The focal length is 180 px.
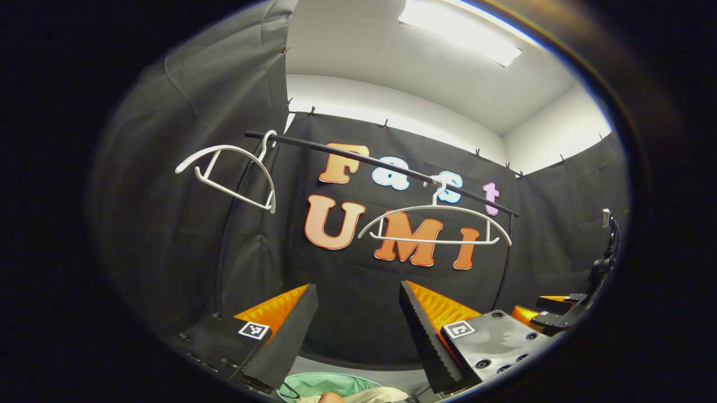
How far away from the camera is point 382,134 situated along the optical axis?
1.17 metres

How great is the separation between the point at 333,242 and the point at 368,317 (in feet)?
1.74

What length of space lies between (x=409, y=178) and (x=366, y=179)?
0.850 ft

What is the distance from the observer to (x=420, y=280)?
857 millimetres

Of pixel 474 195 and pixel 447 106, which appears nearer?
pixel 474 195

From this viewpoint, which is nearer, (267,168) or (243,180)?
(243,180)

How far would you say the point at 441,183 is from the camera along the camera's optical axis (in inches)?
16.68

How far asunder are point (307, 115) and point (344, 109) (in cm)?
64.8

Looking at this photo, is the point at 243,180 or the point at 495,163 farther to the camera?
the point at 495,163

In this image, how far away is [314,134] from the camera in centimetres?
111.6

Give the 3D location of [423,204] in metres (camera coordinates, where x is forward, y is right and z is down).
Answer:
(0.991, 0.386, -0.001)

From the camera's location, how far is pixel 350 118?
3.966ft

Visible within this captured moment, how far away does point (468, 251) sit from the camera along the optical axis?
2.930 feet

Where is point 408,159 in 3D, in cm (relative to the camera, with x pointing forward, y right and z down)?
(109.3, 33.2, -33.0)

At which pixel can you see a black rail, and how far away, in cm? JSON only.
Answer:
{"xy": [347, 153], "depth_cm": 39.5}

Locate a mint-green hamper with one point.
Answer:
(335,383)

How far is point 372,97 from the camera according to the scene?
5.775 feet

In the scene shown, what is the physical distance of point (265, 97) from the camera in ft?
2.01

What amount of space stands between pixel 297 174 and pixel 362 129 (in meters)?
0.58
